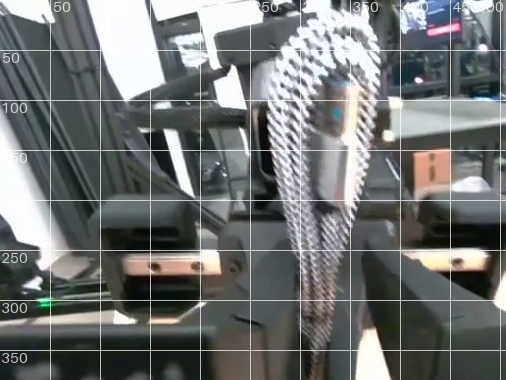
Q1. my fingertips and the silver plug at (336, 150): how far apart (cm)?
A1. 4.0 cm

